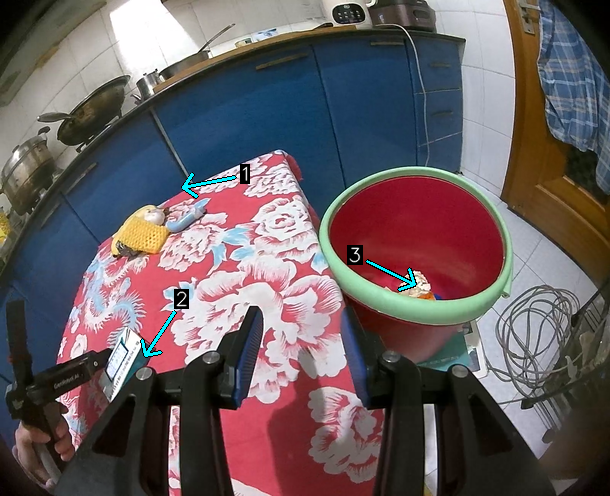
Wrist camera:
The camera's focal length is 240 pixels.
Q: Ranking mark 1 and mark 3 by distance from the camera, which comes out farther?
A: mark 1
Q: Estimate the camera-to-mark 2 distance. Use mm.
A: 193
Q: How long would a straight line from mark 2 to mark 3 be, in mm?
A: 449
